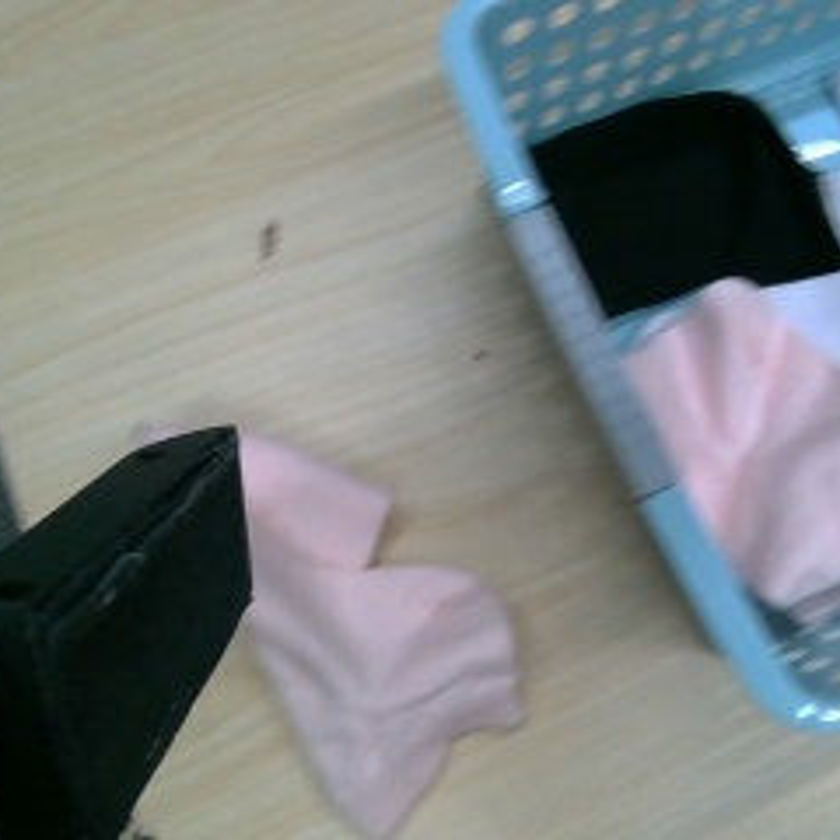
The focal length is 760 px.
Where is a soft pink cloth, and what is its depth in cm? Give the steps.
Position in the image: (383, 645)
Opposite edges: (291, 450), (444, 757)
Size in pixels = √((444 − 291)² + (757 − 450)²) = 343 px
Physical size ≈ 11.1 cm
Distance from the camera = focal length × physical size ÷ size in pixels = 760 × 11.1 ÷ 343 = 24.6 cm
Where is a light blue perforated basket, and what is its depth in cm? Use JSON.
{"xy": [554, 61], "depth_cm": 24.3}
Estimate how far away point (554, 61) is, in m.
0.243
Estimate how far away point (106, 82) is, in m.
0.291
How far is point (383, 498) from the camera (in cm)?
25.1
